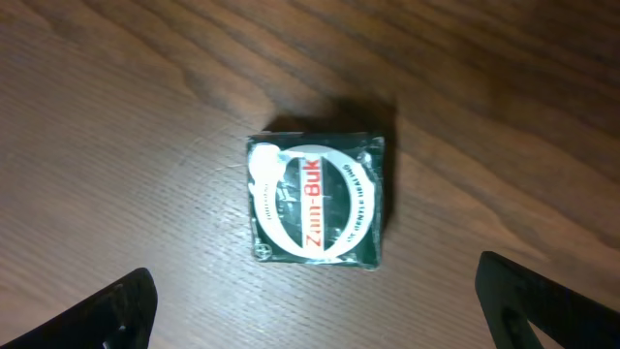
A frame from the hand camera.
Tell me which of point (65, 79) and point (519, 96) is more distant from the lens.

Point (65, 79).

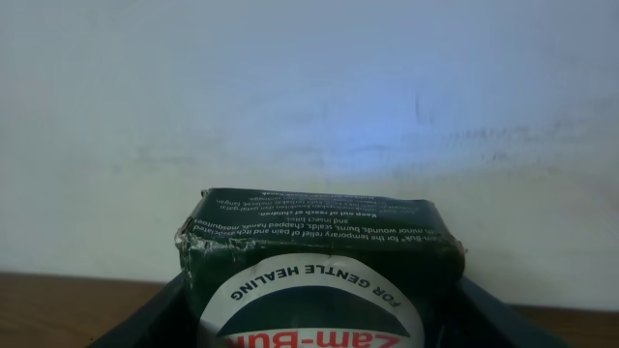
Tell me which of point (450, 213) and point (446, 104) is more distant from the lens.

Point (450, 213).

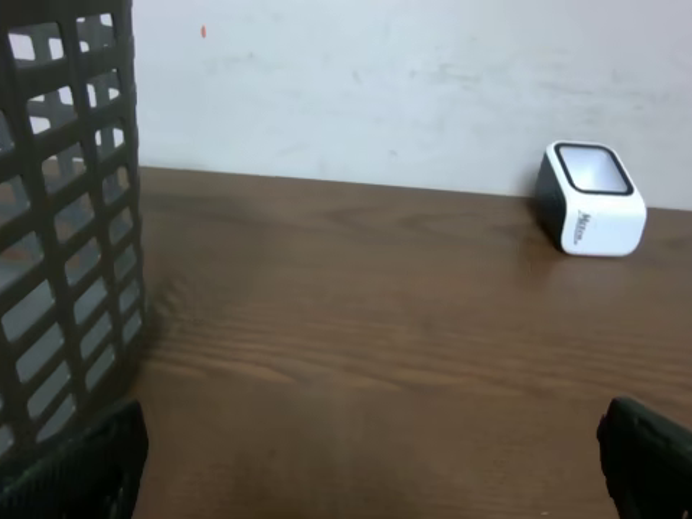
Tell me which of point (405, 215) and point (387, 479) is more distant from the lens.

Point (405, 215).

